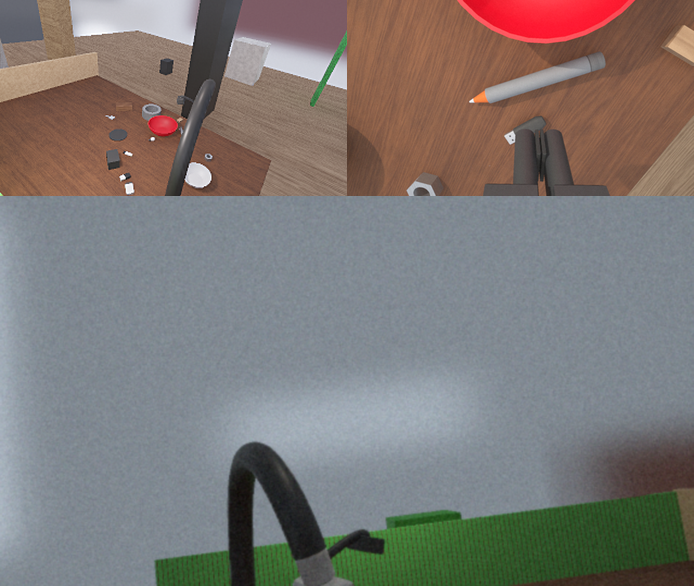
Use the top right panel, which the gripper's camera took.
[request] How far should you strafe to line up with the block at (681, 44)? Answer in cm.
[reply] 13 centimeters right
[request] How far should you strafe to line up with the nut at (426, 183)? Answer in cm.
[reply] 12 centimeters left
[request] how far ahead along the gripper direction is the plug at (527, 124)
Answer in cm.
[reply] ~7 centimeters
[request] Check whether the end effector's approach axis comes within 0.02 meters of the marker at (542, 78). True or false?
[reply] true
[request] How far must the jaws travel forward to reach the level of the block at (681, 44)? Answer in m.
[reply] ~0.09 meters
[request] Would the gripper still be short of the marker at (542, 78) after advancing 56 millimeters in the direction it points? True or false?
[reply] true
